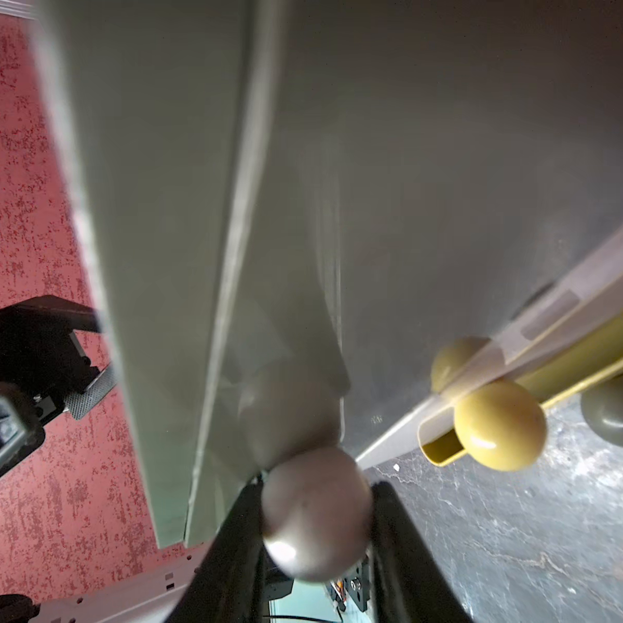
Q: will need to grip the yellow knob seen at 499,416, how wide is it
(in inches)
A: 1.1in
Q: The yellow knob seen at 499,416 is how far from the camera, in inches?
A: 4.5in
